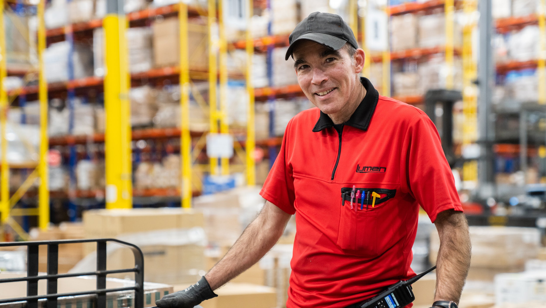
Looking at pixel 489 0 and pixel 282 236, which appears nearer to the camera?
pixel 282 236

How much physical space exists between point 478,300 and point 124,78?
6.16 m

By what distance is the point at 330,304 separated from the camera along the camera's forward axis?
1657 millimetres

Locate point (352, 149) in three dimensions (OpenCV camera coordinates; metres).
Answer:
(0.24, -0.01, 1.68)

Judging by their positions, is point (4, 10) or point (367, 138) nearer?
point (367, 138)

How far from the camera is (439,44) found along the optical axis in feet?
33.9

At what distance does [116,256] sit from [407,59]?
28.7 feet

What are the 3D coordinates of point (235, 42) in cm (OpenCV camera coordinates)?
(-74, -218, 1098)

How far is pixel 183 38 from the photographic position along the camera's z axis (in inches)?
339

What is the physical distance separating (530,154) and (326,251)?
12.2 meters

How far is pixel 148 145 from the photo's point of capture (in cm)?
1128

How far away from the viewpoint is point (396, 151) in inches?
63.0

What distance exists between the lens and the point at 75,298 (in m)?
1.78

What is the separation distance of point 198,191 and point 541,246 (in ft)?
16.9

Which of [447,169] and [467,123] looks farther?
[467,123]

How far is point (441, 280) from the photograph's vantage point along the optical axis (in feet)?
5.03

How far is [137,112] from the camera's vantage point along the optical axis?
30.2 feet

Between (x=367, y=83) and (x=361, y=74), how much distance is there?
28.5 ft

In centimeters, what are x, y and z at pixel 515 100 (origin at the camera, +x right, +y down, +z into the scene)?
(453, -100, 1044)

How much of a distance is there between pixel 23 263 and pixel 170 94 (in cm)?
576

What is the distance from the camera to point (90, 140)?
1007 cm

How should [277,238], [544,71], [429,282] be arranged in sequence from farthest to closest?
[544,71] > [429,282] > [277,238]

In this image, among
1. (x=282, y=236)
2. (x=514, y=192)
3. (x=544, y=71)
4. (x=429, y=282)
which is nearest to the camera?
(x=429, y=282)
